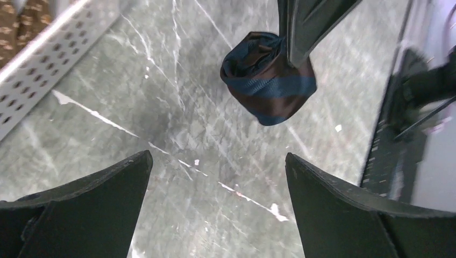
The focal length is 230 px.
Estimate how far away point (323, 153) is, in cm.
36.4
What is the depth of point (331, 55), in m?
0.406
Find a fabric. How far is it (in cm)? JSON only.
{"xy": [271, 87], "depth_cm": 19.4}
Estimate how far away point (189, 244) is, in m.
0.271
